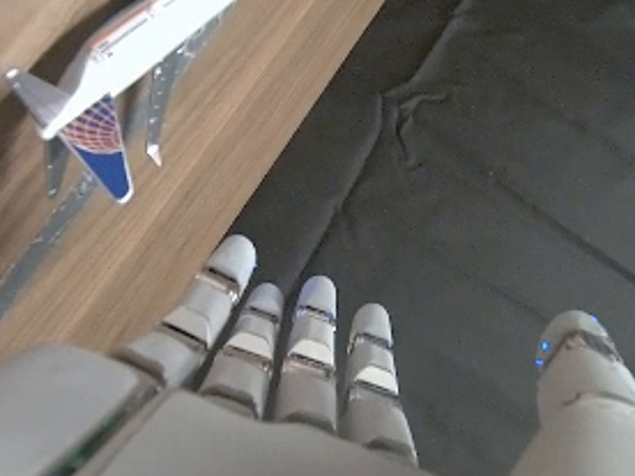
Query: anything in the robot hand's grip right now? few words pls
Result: No, nothing held
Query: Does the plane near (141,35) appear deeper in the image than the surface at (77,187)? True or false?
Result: False
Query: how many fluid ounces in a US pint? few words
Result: 16 fluid ounces
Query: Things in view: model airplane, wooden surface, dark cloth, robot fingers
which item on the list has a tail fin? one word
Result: Airplane
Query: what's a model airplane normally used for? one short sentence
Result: It's normally used for display or as a toy.
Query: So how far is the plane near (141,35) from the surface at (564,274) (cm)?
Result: 47.3 centimetres
